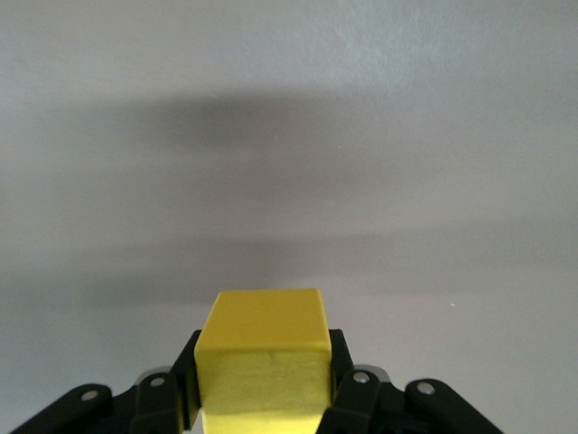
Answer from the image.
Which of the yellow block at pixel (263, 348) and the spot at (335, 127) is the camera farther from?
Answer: the spot at (335, 127)
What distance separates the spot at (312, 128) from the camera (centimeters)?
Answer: 22.2 centimeters
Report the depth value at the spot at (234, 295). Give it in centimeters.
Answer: 16.4 centimeters
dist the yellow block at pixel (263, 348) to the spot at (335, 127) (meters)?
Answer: 0.147 meters
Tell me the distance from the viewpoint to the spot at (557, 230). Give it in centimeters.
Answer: 23.9 centimeters
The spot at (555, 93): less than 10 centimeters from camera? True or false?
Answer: false
